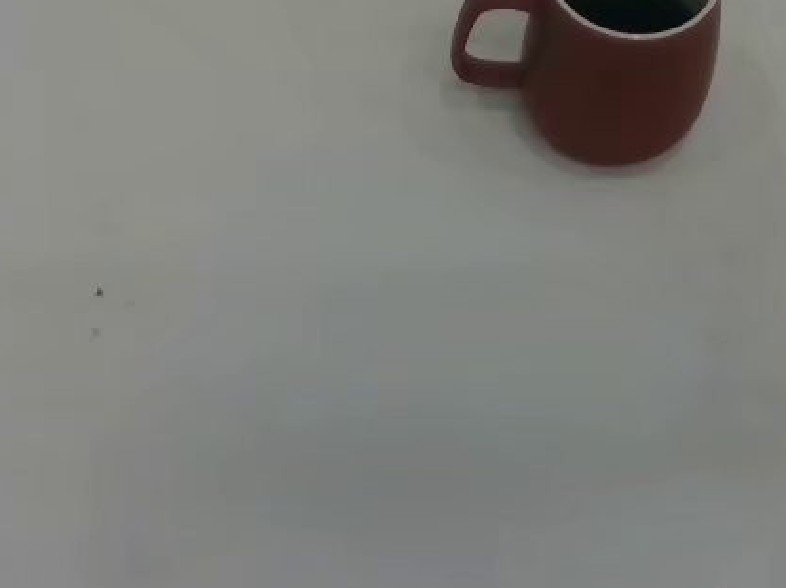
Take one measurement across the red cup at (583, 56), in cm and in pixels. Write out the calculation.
Physical span ≈ 13.1 cm
Endpoints: (452, 56), (714, 56)
Span in pixels = 714 - 452 = 262 px
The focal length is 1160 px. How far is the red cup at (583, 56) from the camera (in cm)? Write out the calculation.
Depth = focal length * physical span / span in pixels = 1160 * 13.1 / 262 = 58.0 cm
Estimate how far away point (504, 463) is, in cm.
50.5
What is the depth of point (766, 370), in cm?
53.1
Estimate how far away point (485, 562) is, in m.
0.485
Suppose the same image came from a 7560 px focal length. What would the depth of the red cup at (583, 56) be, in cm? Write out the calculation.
Depth = focal length * physical span / span in pixels = 7560 * 13.1 / 262 = 378.0 cm
